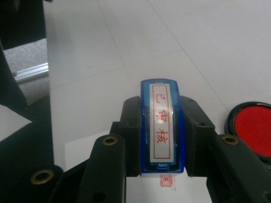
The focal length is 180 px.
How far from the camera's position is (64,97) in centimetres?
24.4

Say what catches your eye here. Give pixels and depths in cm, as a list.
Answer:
- blue stamp (162, 127): 7.4 cm

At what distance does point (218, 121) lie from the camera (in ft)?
0.66

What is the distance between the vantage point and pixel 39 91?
1173 mm

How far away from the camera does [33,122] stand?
0.26 meters

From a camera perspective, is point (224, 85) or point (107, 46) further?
point (107, 46)

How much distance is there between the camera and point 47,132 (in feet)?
0.79

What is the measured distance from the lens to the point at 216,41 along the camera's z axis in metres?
0.28

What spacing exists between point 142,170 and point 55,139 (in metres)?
0.17

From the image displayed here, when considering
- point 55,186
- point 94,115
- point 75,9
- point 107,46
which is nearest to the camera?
point 55,186

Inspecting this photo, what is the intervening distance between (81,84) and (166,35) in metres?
0.15

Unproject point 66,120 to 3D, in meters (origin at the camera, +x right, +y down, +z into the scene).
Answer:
(-0.083, 0.023, 0.224)

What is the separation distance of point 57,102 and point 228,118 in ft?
0.67

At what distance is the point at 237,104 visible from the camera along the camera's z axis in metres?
0.21

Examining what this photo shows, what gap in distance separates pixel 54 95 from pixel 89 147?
0.306 ft

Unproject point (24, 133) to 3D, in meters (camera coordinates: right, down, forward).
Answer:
(-0.145, 0.043, 0.246)

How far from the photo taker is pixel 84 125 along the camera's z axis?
21.7cm

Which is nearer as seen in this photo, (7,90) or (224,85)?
(224,85)
